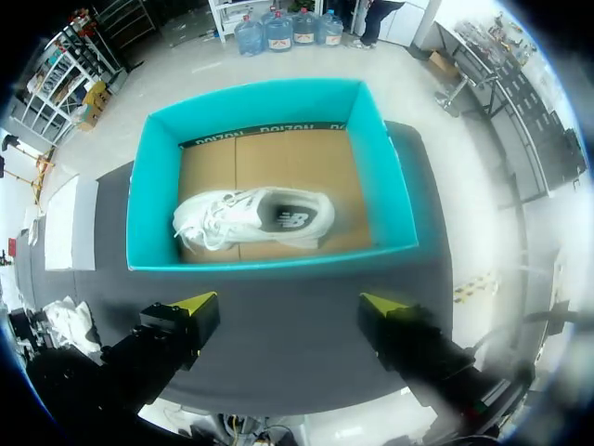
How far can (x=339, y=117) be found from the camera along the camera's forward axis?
35.9 cm

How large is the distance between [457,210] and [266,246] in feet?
1.68

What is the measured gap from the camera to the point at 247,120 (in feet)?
1.15

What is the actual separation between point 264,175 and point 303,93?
0.18 metres

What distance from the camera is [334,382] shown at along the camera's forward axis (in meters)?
0.32

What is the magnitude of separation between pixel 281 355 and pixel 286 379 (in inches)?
2.64

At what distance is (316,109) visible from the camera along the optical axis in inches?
13.16

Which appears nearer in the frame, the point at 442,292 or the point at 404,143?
the point at 442,292

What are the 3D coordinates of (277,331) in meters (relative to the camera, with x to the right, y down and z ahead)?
(-0.026, 0.206, 0.342)

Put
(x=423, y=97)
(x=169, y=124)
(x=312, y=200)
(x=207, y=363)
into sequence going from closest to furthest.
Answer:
(x=312, y=200) → (x=169, y=124) → (x=207, y=363) → (x=423, y=97)

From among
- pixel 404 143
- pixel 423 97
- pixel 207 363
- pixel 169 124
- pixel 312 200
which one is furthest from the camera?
pixel 423 97

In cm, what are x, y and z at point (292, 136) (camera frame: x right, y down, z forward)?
(0.4, -19.4, 39.7)

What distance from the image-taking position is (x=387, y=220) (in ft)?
0.95

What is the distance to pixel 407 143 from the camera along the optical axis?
402 mm

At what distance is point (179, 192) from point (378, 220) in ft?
1.34

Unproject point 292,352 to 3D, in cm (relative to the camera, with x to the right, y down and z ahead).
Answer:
(0.3, 25.5, 33.4)

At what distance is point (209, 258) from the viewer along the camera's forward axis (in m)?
0.36

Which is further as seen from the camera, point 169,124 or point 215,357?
point 215,357

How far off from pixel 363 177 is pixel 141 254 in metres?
0.42

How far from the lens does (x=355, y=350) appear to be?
33.1 cm

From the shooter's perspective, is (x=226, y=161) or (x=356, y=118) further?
(x=226, y=161)

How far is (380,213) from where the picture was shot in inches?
12.11

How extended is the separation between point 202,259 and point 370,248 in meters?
0.33
